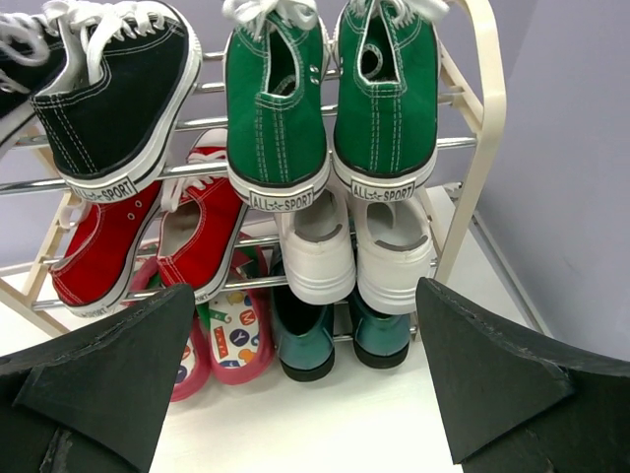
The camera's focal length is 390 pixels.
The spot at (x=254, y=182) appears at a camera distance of 22.8 centimeters.
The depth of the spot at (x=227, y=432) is 49.5 centimeters.
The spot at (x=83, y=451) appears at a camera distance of 8.0 centimeters.
